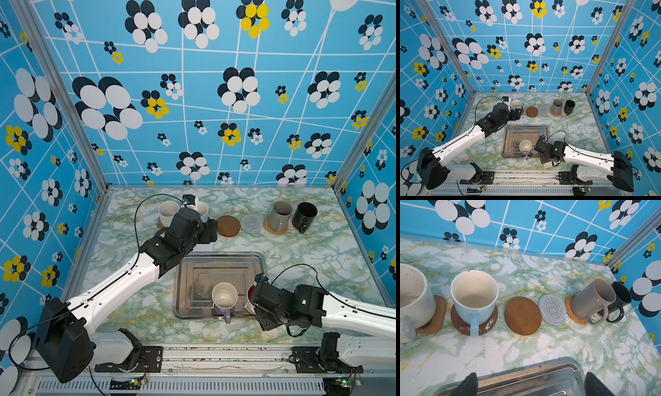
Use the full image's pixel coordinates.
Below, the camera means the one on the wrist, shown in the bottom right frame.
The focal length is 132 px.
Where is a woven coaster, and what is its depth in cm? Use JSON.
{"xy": [552, 309], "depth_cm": 43.0}
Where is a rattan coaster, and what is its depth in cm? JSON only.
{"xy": [571, 313], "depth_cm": 45.3}
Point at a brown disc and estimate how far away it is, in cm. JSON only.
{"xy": [459, 324], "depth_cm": 30.6}
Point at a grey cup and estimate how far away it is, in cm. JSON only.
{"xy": [591, 300], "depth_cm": 38.4}
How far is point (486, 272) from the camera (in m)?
0.42
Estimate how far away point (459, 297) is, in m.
0.27
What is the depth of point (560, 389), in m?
0.33
